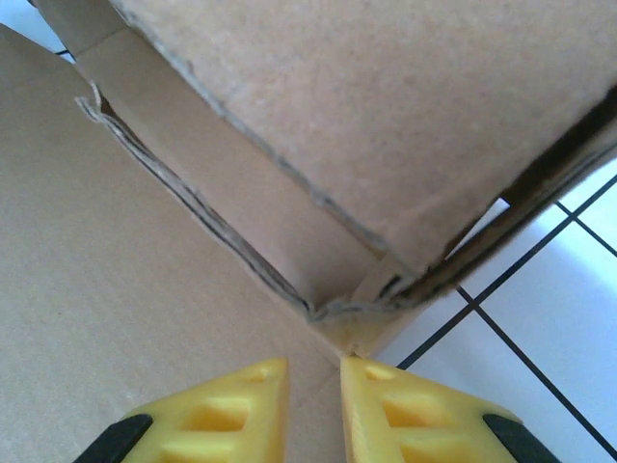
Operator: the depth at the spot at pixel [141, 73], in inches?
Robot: About 10 inches
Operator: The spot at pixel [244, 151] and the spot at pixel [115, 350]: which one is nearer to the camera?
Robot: The spot at pixel [115, 350]
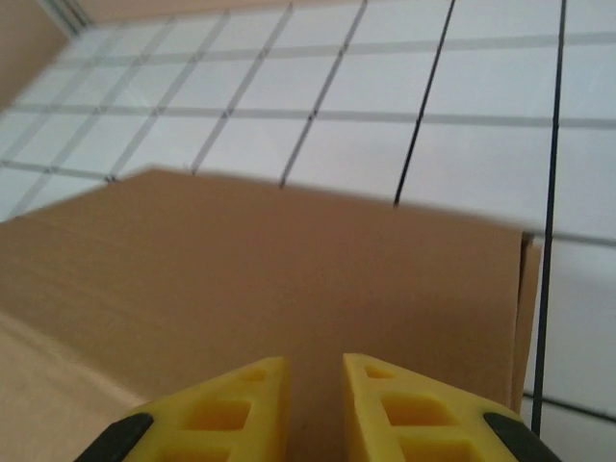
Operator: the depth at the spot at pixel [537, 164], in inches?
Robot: About 11 inches
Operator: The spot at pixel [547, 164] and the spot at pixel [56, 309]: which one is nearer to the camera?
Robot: The spot at pixel [56, 309]
